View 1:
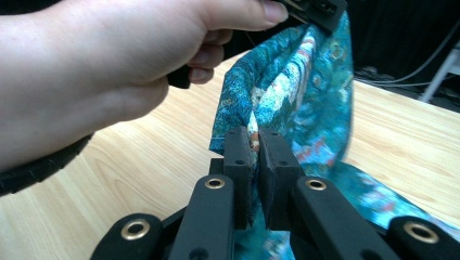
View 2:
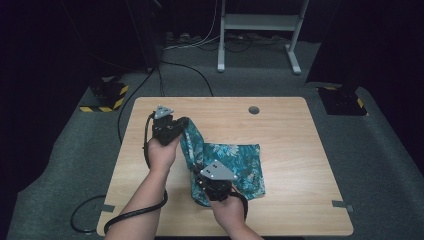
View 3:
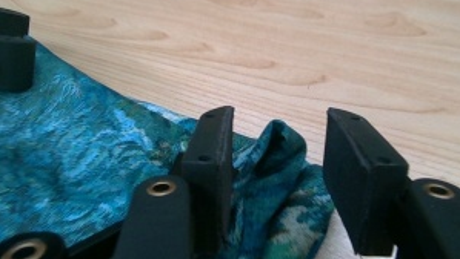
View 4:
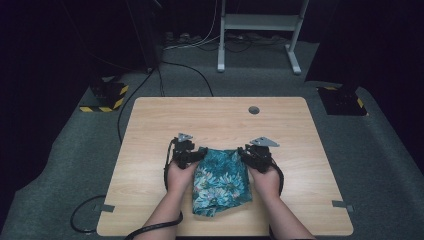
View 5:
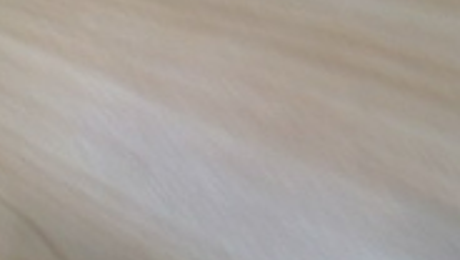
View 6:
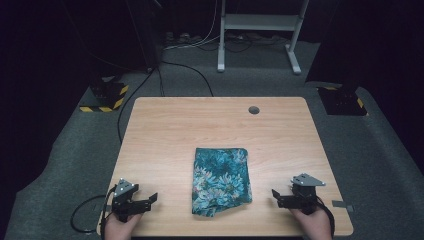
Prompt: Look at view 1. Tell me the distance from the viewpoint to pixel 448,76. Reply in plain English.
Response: Around 63.7 inches.

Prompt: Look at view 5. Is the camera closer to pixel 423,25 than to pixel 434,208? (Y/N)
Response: N

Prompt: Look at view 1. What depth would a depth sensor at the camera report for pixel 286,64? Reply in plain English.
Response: Estimated at 6.3 inches.

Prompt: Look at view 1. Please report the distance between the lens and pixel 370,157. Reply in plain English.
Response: Depth: 12.5 inches.

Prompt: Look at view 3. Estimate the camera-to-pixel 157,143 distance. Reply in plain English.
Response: I'd say 5.6 inches.

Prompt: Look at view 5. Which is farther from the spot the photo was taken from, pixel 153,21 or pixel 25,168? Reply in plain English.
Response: Pixel 153,21 is the more distant one.

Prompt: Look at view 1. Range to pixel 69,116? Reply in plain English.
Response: That's 4.7 inches.

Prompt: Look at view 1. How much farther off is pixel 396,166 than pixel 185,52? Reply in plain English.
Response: by 7.0 inches

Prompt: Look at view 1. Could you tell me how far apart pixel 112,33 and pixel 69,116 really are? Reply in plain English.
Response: My estimate is 1.9 inches.

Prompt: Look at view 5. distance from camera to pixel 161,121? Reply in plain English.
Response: It's 5.5 inches away.

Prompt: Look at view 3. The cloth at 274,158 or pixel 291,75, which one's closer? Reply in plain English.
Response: The cloth at 274,158 is the nearer one.

